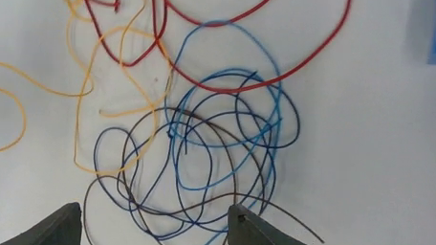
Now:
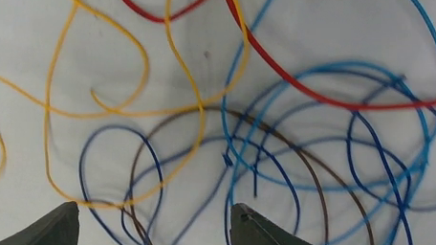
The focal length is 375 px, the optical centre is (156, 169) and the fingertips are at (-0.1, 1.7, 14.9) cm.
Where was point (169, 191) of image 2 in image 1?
[142, 163]
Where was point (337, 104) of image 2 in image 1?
[224, 93]
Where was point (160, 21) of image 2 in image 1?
[130, 66]
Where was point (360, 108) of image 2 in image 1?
[238, 92]
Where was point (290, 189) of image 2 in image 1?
[205, 148]
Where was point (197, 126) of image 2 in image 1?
[154, 120]
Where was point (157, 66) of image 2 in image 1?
[131, 90]
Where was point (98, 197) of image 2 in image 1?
[103, 172]
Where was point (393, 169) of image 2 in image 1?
[261, 125]
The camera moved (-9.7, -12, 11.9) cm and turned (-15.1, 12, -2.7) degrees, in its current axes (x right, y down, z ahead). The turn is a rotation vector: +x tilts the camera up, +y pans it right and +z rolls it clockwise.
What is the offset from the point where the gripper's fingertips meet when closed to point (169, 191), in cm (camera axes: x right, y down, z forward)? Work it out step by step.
Match in image 1: (142, 163)
Lens distortion: small
With the camera's turn undone = (142, 163) rotated by (15.1, -12, 2.7) degrees = (62, 57)
Disparity in y = 57 - 191 = -134 px
Pixels from centre = 57 - 169 = -112 px
Depth = (focal length * move down - pixels from centre * move ahead) / disparity = (375 * (-12) - (-112) * 11.9) / (-134) = (-4500 - (-1332.8)) / (-134) = -3167.2 / (-134) = 23.6 cm
Right of the camera = (x - centre x) * depth / focal length = (169 - 156) * 23.6 / 375 = 0.8 cm
Down from the camera = (y - centre y) * depth / focal length = (191 - 169) * 23.6 / 375 = 1.4 cm
Offset = (right, down, depth) - fingertips = (0.8, 1.4, 23.6) - (-0.1, 1.7, 14.9) = (0.9, -0.3, 8.7) cm
Between the fingers? no
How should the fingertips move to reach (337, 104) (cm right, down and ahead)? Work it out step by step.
Match in image 1: (224, 93)
Lens distortion: small
With the camera's turn undone = (224, 93) rotated by (15.1, -12, 2.7) degrees = (153, -14)
Disparity in x = 153 - 337 = -184 px
Pixels from centre = 153 - 156 = -3 px
Depth = (focal length * move right - pixels from centre * move ahead) / disparity = (375 * (-9.7) - (-3) * 11.9) / (-184) = (-3637.5 - (-35.7)) / (-184) = -3601.8 / (-184) = 19.6 cm
Right of the camera = (x - centre x) * depth / focal length = (337 - 156) * 19.6 / 375 = 9.5 cm
Down from the camera = (y - centre y) * depth / focal length = (104 - 169) * 19.6 / 375 = -3.4 cm
Offset = (right, down, depth) - fingertips = (9.5, -3.4, 19.6) - (-0.1, 1.7, 14.9) = (9.6, -5.1, 4.7) cm
Between the fingers? no
